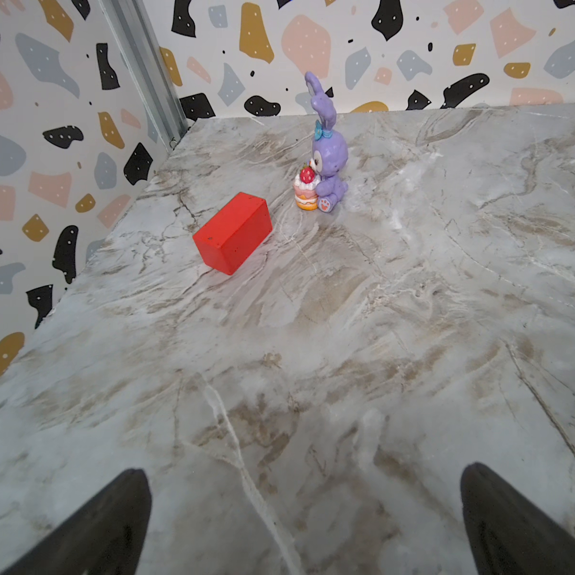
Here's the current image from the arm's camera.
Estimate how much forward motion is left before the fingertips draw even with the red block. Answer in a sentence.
The forward distance from the fingertips along the tool axis to the red block is 165 millimeters.
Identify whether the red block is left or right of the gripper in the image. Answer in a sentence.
With the gripper as reference, the red block sits to the left.
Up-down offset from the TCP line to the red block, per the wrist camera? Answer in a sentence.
Viewed through the wrist-mounted camera, the red block is displaced vertically from the gripper's boresight by 22 millimeters up.
